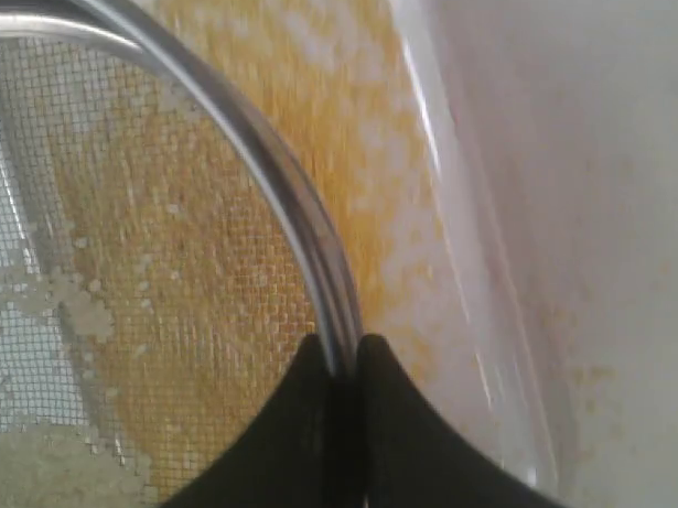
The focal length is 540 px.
1. How far does the point at (350, 249) lie from the point of view of this shot? No need to be exact. Spell it out.
two hundred five millimetres
2. If I'm looking through this camera, how far away is the point at (259, 442)? No need to be exact. Spell it out.
seventy-nine millimetres
3. Is the point at (300, 355) or is the point at (483, 120) the farther one from the camera?
the point at (483, 120)
4. Check whether the distance from the camera to the point at (444, 152) is below 86 millimetres. Answer yes or no.
no
5. Which of these is closer to the viewer: the point at (194, 22) or the point at (632, 173)?
the point at (632, 173)
